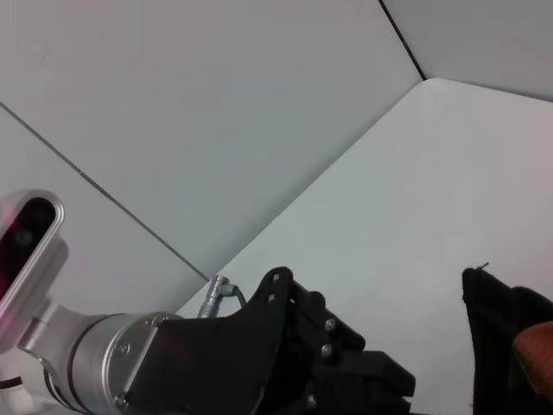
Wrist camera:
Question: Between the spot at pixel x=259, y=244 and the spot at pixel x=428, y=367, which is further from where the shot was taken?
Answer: spot at pixel x=259, y=244

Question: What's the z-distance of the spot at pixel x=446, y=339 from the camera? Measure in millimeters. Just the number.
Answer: 435

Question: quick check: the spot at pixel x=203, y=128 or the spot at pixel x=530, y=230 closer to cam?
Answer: spot at pixel x=530, y=230

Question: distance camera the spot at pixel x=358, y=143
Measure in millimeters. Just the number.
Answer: 724

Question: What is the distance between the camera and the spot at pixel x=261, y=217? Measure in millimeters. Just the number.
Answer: 738

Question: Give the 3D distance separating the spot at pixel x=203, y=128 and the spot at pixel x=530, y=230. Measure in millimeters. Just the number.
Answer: 388

